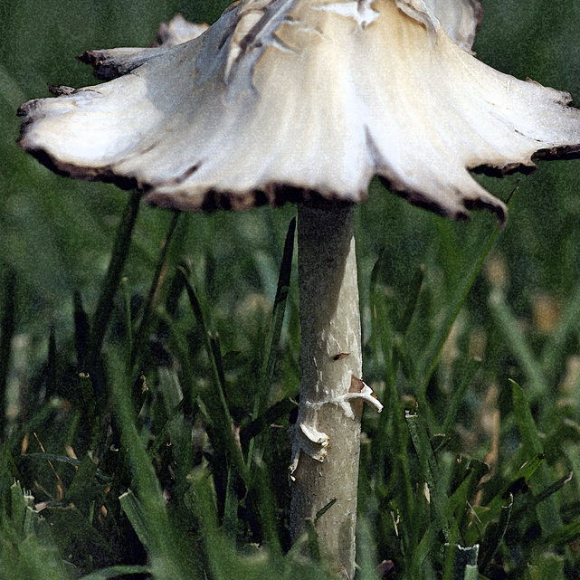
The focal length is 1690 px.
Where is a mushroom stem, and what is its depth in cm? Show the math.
Position in the image: (328, 382)
Opposite edges: (328, 209), (334, 566)
Size in pixels = √((334 − 328)² + (566 − 209)²) = 357 px
Actual size ≈ 5.4 cm
Distance from the camera = focal length × actual size ÷ size in pixels = 1690 × 5.4 ÷ 357 = 25.6 cm
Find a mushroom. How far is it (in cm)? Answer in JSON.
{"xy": [327, 143], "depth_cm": 22.1}
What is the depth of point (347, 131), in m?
0.22
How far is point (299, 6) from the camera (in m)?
0.23
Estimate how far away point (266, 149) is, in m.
0.22
